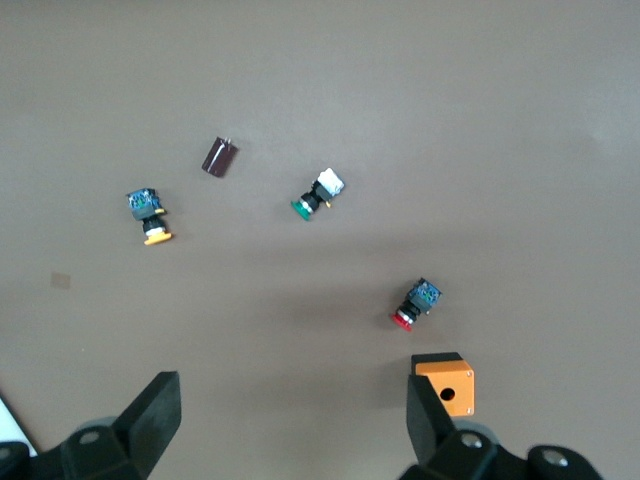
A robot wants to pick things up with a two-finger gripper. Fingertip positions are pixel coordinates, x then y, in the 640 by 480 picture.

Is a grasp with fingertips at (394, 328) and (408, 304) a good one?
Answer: No

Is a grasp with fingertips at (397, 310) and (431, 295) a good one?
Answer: No

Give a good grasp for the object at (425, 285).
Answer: [[398, 290], [434, 311]]

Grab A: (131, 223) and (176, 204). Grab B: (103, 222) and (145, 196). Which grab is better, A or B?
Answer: A

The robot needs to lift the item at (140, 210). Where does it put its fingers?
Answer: [[136, 222], [171, 207]]

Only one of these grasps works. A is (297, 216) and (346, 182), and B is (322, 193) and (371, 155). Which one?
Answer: A

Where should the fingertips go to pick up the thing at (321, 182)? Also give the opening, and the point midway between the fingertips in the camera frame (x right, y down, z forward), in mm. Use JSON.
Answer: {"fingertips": [[305, 180], [330, 208]], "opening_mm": 55, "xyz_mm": [-6, -69, 570]}

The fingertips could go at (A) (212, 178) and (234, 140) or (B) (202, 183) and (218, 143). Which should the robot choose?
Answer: A

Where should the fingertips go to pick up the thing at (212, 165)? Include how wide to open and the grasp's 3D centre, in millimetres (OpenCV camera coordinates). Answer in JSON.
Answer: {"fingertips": [[205, 149], [235, 166]], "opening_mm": 50, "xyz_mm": [-148, -122, 564]}

